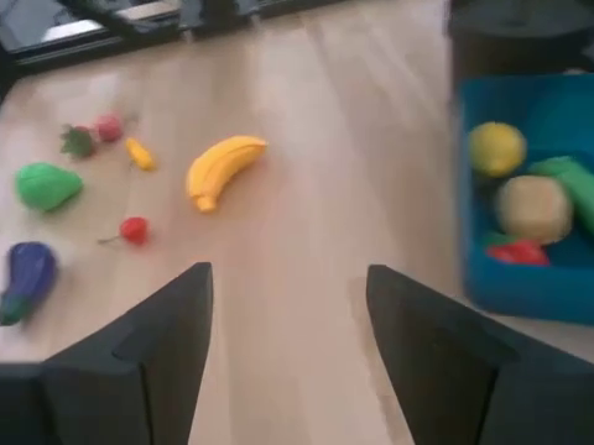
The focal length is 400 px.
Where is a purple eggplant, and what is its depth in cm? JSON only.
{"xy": [30, 257], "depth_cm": 33.9}
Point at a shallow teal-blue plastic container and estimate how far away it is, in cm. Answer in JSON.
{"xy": [581, 115], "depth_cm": 32.5}
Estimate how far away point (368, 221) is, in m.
0.335
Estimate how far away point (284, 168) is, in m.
0.396
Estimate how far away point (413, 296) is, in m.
0.084
